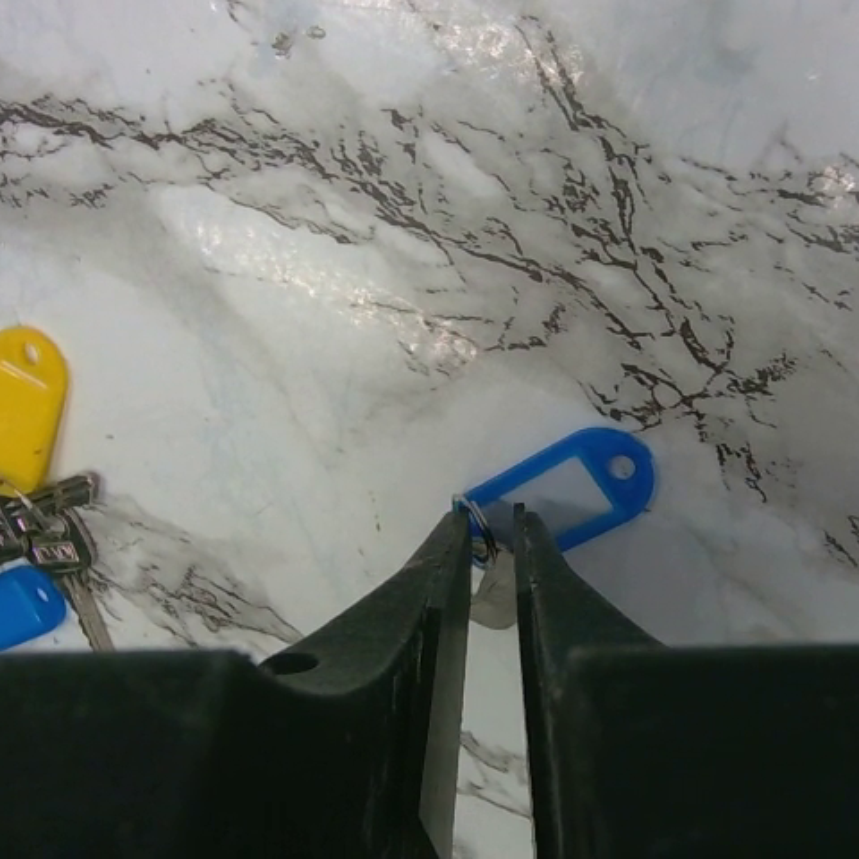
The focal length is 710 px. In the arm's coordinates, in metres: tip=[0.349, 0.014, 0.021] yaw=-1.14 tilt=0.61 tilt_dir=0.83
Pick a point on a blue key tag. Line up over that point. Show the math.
Blue key tag: pixel (589, 484)
Going straight down, the gripper lands at: (501, 512)
Offset right in the image ≈ 0.019 m
Offset up in the image ≈ 0.009 m
Image right, in the arm's axes = (cos(yaw), sin(yaw)) = (cos(-1.14), sin(-1.14)) = (0.418, -0.909)
Image up, in the arm's axes = (-sin(yaw), cos(yaw)) = (0.909, 0.418)
Move = offset right × image right + offset up × image up = 0.019 × (0.418, -0.909) + 0.009 × (0.909, 0.418) = (0.016, -0.014) m
Goal = tip + move = (0.349, 0.014) + (0.016, -0.014) = (0.365, 0.000) m
Length of the move = √(0.016² + (-0.014)²) = 0.021 m
Lined up before the move (within 0.02 m)? 0.021 ≥ 0.02, so no
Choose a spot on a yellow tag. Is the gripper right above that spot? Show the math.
Yellow tag: pixel (17, 419)
Going straight down, the gripper lands at: (501, 512)
Offset right in the image ≈ -0.130 m
Offset up in the image ≈ 0.014 m
Image right, in the arm's axes = (cos(yaw), sin(yaw)) = (cos(-1.14), sin(-1.14)) = (0.418, -0.909)
Image up, in the arm's axes = (-sin(yaw), cos(yaw)) = (0.909, 0.418)
Move = offset right × image right + offset up × image up = -0.130 × (0.418, -0.909) + 0.014 × (0.909, 0.418) = (-0.042, 0.124) m
Goal = tip + move = (0.349, 0.014) + (-0.042, 0.124) = (0.307, 0.138) m
Length of the move = √((-0.042)² + 0.124²) = 0.131 m
Lined up (within 0.02 m)? 0.131 ≥ 0.02, so no
